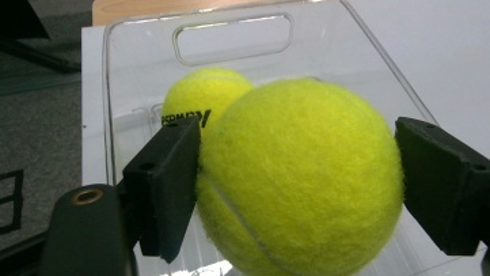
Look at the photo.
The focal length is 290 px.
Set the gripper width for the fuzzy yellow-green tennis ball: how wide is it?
~55 mm.

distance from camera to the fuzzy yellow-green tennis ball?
~82 mm.

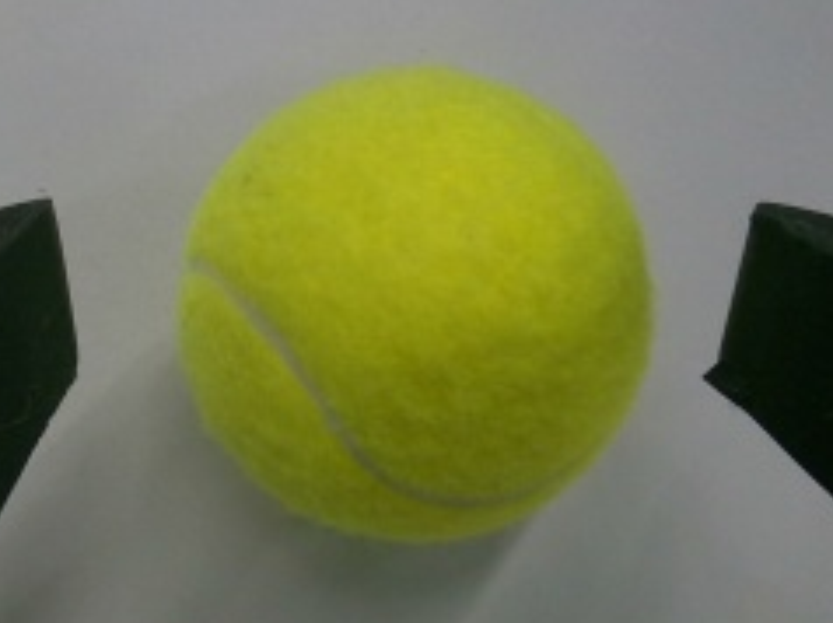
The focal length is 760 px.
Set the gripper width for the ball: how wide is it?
~58 mm.

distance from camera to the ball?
~79 mm.

